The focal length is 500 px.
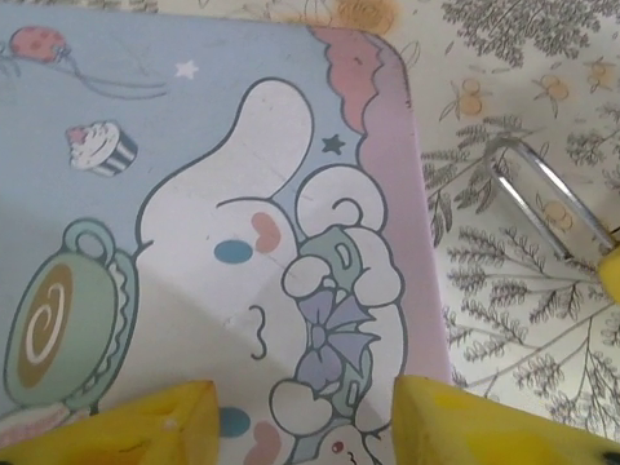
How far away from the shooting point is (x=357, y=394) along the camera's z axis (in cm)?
10.0

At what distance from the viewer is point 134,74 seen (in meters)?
0.110

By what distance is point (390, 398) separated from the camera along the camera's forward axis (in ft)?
0.331

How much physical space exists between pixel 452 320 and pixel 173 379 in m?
0.124

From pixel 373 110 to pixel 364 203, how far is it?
0.025m

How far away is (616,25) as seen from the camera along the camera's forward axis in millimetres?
267

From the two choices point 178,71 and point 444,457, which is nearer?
point 444,457

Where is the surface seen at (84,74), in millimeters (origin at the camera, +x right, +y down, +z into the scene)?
(-49, -35, 107)

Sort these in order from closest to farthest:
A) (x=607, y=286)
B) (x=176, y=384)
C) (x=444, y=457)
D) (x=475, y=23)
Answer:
(x=444, y=457), (x=176, y=384), (x=607, y=286), (x=475, y=23)

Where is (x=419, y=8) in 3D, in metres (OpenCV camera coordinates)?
(0.055, -0.112, 0.250)

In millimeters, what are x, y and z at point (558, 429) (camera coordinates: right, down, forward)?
(35, 27, 71)

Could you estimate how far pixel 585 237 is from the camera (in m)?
0.212

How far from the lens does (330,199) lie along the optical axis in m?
0.113

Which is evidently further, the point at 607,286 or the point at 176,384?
the point at 607,286

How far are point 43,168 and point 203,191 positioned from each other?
0.033 meters

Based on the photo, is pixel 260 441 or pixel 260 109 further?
pixel 260 109

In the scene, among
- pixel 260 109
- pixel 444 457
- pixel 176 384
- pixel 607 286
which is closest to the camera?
pixel 444 457

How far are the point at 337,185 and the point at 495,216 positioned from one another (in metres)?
0.118

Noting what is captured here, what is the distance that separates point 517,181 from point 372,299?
0.139 metres

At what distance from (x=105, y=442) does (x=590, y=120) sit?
0.246m

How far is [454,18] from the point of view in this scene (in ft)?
0.823

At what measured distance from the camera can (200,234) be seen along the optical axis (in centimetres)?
10.5

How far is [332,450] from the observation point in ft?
0.314
